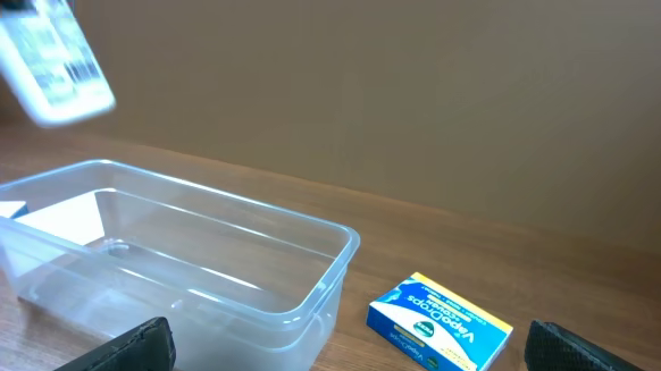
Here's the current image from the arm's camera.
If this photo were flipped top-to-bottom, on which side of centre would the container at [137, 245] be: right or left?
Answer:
left
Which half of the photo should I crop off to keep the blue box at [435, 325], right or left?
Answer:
left
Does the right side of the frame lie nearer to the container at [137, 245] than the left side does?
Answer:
no
